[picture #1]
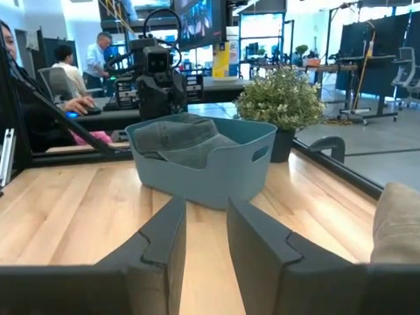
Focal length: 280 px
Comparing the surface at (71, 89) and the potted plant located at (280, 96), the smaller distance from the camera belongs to the potted plant located at (280, 96).
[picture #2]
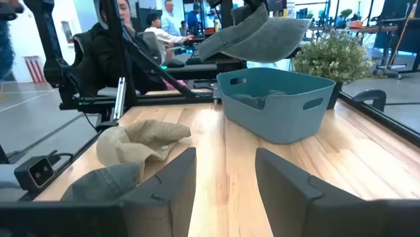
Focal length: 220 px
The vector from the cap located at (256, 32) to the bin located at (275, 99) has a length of 14 centimeters.
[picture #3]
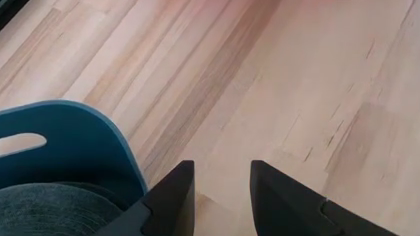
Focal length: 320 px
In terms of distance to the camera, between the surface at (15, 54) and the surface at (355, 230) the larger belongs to the surface at (15, 54).
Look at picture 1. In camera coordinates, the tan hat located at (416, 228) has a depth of 20 centimeters.
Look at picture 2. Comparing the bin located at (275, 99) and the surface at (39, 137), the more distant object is the surface at (39, 137).
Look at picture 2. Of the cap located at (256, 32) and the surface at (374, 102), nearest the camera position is the cap located at (256, 32).
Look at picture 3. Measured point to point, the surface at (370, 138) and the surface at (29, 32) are 37 centimeters apart.
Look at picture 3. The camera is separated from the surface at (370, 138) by 27 centimeters.
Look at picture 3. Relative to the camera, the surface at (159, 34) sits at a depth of 34 centimeters.
